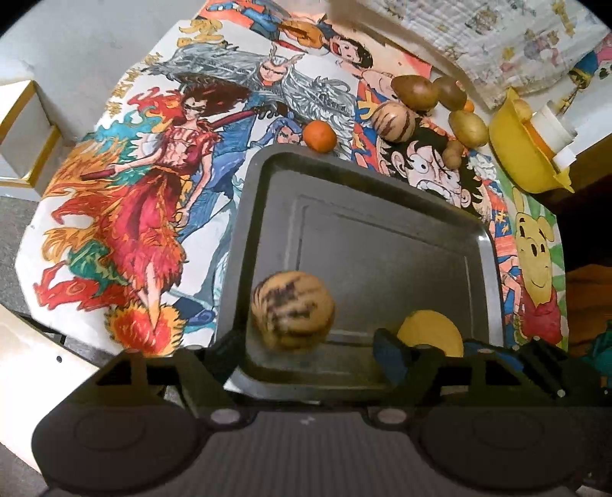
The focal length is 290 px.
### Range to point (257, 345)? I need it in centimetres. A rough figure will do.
about 19 centimetres

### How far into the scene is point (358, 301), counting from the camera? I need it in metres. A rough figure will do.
about 0.23 metres

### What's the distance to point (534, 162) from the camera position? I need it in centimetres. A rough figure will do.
about 33 centimetres

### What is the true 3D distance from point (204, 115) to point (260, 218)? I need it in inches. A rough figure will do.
about 4 inches

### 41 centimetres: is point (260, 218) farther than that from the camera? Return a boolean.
false

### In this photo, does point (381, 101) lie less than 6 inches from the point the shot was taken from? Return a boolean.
false

